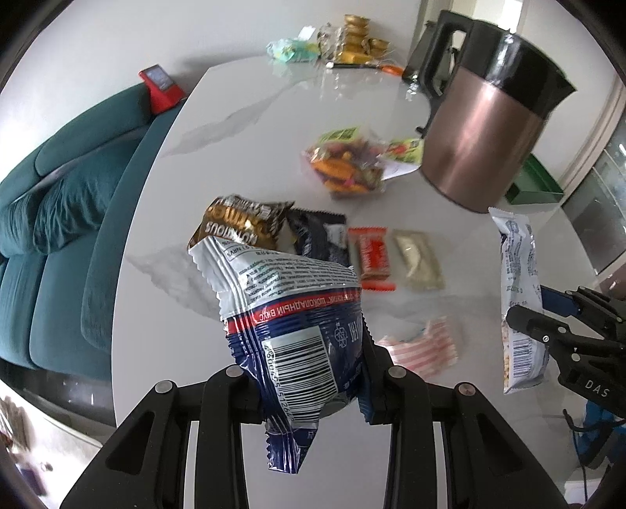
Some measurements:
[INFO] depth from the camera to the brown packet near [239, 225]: 17.4 centimetres.
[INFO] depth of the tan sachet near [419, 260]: 19.7 centimetres.
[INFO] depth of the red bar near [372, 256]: 19.7 centimetres.
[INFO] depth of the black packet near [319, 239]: 19.0 centimetres.
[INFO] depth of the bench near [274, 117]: 33.6 centimetres.
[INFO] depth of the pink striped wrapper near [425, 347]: 15.6 centimetres.
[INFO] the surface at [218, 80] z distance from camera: 45.6 centimetres.
